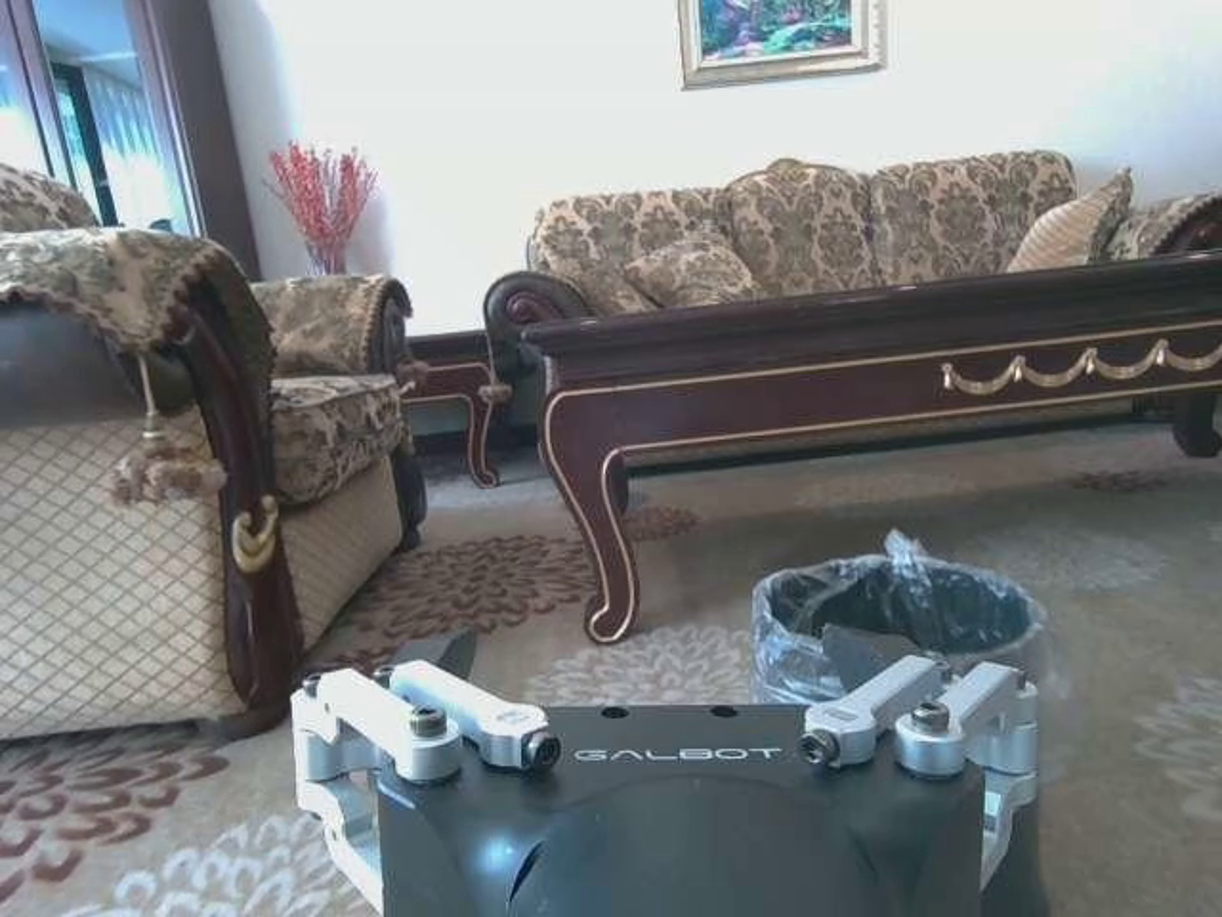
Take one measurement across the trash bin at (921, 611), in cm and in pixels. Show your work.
Physical size ≈ 22.6 cm
Opposite edges: (753, 624), (1037, 603)
Size in the image = sqrt((1037 - 753)^2 + (624 - 603)^2) = 285 px
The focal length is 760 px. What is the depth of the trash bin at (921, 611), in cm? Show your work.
Distance from the camera = focal length * physical size / size in the image = 760 * 22.6 / 285 = 60.3 cm
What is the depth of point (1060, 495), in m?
1.714
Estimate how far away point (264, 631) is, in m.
1.020
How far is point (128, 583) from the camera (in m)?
0.953
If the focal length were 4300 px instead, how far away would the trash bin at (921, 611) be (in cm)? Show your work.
Distance from the camera = focal length * physical size / size in the image = 4300 * 22.6 / 285 = 341.0 cm
